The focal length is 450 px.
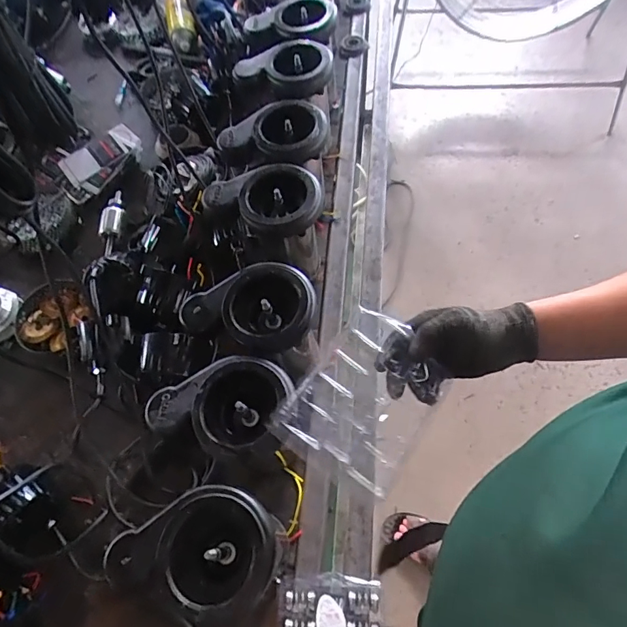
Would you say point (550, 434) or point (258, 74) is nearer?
point (550, 434)

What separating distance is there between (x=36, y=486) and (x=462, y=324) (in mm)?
586

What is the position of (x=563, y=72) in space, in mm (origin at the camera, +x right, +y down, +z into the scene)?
(1148, -1103, 2071)

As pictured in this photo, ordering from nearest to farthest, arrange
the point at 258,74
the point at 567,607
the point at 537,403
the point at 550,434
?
the point at 567,607 < the point at 550,434 < the point at 258,74 < the point at 537,403

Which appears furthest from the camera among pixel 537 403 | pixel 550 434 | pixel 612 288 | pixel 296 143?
pixel 537 403

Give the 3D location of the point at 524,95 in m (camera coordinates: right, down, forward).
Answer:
(0.964, -0.994, 2.063)

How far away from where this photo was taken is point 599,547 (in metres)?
0.254

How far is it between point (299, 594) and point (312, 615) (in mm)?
28

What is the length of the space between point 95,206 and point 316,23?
553mm

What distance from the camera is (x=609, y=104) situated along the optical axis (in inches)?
80.66

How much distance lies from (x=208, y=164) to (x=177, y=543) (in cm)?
67.5

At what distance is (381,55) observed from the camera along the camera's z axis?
110.2 cm

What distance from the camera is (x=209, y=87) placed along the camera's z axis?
95.3 centimetres

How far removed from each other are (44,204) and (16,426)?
1.476 ft

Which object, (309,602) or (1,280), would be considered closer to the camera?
(309,602)

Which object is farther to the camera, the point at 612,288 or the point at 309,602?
the point at 309,602

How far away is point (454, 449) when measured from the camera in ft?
4.813

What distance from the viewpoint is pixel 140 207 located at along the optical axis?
3.021 ft

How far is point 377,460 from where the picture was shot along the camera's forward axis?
1.506 ft

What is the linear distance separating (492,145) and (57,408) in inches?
80.60

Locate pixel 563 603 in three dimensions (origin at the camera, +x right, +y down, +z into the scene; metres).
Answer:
(0.144, 0.166, 0.260)

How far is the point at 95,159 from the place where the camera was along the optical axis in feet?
2.999

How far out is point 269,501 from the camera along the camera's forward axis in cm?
62.3
